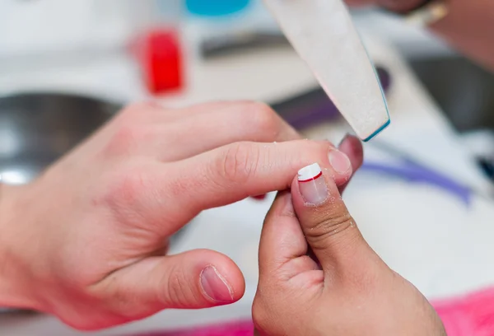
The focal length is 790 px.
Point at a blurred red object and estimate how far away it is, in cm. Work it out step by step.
Location: (160, 60)
Opposite edges: (155, 30), (166, 91)
Apparent size = √((166 − 155)² + (91 − 30)²) = 62 px
Real size ≈ 4.6 cm
Distance from the camera = focal length × real size ÷ apparent size = 790 × 4.6 ÷ 62 = 58.6 cm
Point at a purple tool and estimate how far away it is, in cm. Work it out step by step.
Location: (417, 173)
Opposite edges: (365, 161), (473, 193)
Apparent size = √((473 − 365)² + (193 − 161)²) = 113 px
Real size ≈ 6.9 cm
Distance from the camera = focal length × real size ÷ apparent size = 790 × 6.9 ÷ 113 = 48.2 cm
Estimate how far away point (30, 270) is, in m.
0.383
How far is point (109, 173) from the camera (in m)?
0.374
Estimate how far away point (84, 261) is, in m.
0.364
